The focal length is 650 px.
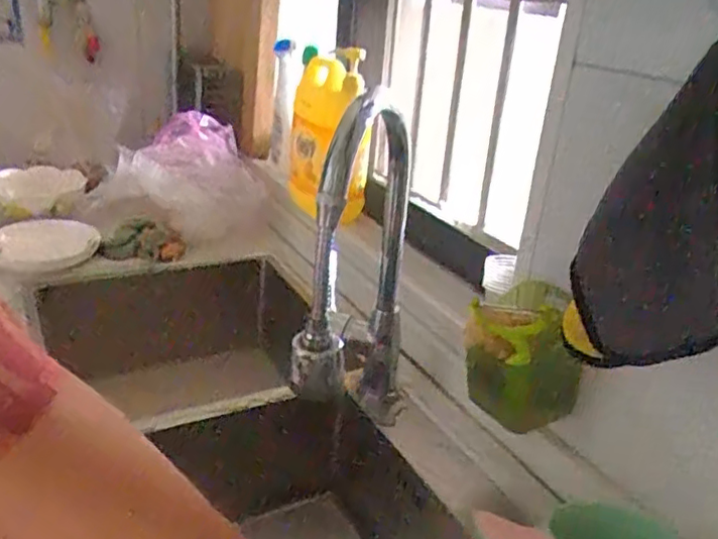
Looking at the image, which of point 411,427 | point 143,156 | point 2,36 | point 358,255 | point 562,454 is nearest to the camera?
point 562,454

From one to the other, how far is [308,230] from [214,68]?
51.3 cm

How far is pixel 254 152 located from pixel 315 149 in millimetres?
397

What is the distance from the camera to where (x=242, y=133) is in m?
1.43

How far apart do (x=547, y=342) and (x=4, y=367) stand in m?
0.43

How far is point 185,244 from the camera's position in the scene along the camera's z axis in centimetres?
115.3

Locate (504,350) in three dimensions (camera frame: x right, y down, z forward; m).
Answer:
(0.132, 0.073, 0.589)

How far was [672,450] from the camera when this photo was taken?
663mm

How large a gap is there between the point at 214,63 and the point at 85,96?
0.30m

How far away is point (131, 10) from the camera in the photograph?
1505 millimetres

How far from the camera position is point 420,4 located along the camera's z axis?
1184 millimetres

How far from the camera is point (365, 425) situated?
751 mm

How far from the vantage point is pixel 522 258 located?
0.90 metres

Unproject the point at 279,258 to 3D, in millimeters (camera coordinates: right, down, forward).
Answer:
(-143, -19, 1177)

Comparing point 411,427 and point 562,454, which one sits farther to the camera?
point 411,427

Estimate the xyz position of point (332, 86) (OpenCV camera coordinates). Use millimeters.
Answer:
(-42, -287, 1021)

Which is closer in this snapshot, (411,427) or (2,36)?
(411,427)

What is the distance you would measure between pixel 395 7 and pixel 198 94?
0.48 m

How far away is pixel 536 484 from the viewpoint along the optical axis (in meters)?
0.68

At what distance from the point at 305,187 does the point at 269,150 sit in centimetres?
33.7

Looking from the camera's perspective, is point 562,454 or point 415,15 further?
point 415,15

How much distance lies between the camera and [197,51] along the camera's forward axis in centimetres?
151.9

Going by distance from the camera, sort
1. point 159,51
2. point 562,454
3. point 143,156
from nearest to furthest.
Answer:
point 562,454 → point 143,156 → point 159,51
